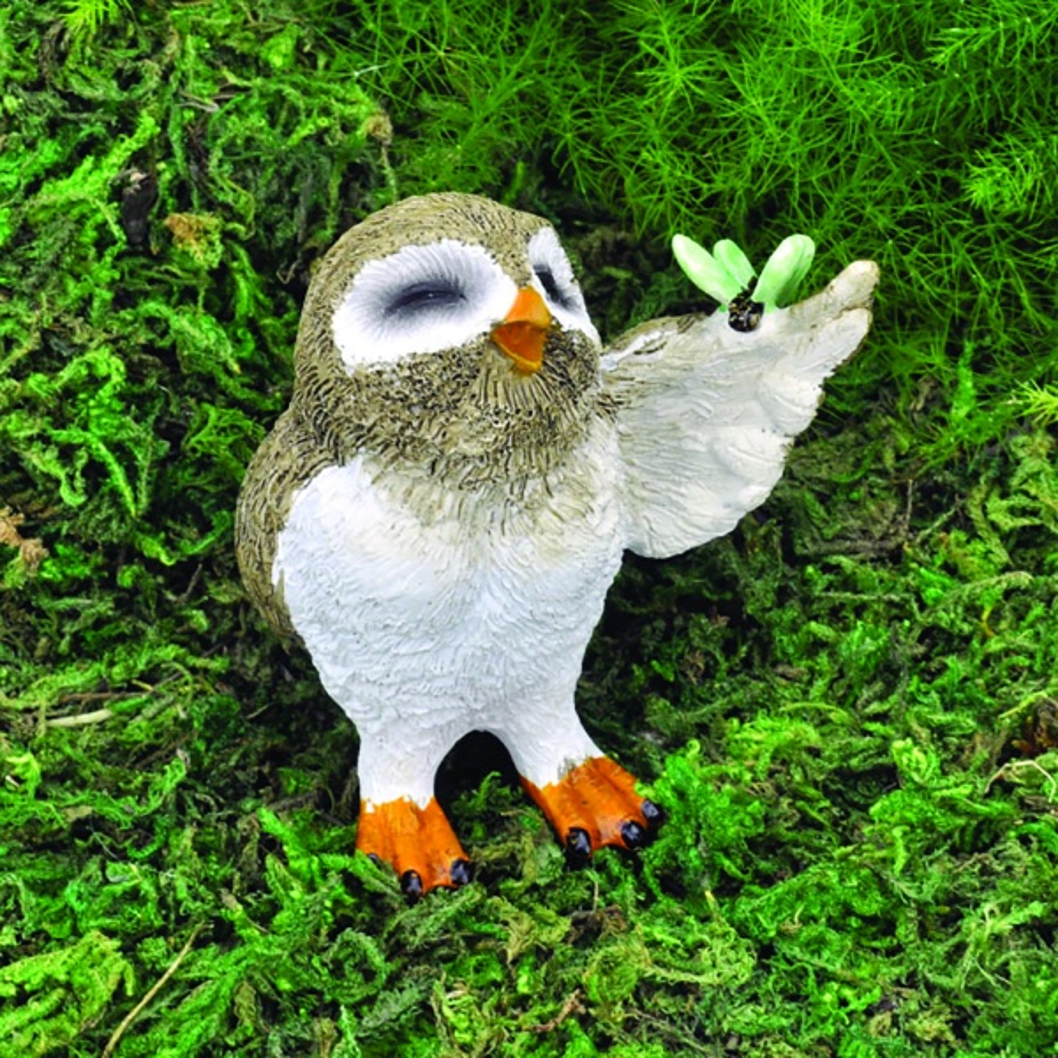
What is the distance between the spot at 34,48 and the owl figurine near 501,496, measured point to point? 8.1 cm
farther from camera: the spot at 455,4 than the owl figurine near 501,496? Return a boolean. true
Can you tell me which is farther away, the spot at 34,48 or the spot at 337,457? the spot at 34,48
Estimate the real-world distance between the spot at 455,4 and the spot at 436,847. 9.1 cm
